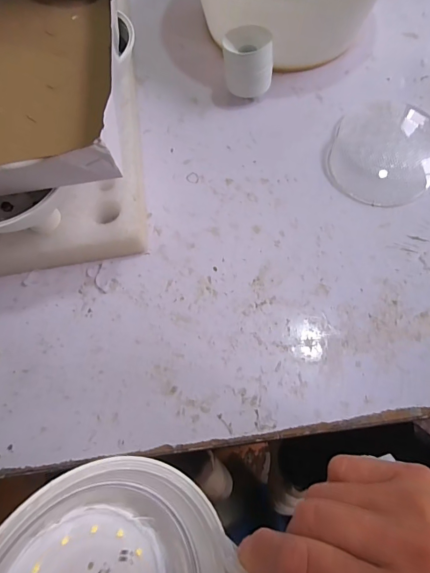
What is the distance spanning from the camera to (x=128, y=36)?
0.33m

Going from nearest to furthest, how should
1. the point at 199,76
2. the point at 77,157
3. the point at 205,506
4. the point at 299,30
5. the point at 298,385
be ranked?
the point at 205,506 → the point at 77,157 → the point at 298,385 → the point at 299,30 → the point at 199,76

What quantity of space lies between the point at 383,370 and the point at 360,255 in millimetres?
114

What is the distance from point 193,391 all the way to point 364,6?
490 millimetres

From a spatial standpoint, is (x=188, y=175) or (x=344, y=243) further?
(x=188, y=175)

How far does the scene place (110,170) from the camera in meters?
0.25

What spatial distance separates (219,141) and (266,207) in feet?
0.36

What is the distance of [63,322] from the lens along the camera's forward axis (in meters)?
0.36

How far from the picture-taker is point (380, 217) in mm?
381

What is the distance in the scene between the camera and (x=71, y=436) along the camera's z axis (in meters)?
0.32

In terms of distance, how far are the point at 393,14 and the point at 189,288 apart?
1.689ft

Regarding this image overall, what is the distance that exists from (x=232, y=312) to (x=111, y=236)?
0.445 ft

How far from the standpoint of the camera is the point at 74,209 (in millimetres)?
365

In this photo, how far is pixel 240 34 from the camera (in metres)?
0.40

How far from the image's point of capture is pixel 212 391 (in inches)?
12.92

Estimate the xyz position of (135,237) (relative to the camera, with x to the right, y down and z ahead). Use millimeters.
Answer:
(-77, -49, 352)

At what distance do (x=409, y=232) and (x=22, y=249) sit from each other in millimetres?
390

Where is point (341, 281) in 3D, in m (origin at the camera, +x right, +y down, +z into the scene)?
(0.126, -0.006, 0.358)

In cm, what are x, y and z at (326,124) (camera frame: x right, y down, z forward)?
(13.6, -19.9, 42.8)

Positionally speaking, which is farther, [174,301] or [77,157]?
[174,301]

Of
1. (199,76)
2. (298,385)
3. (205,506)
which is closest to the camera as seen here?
(205,506)

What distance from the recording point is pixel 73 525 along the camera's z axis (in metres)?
0.18

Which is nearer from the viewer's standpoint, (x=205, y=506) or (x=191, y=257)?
(x=205, y=506)
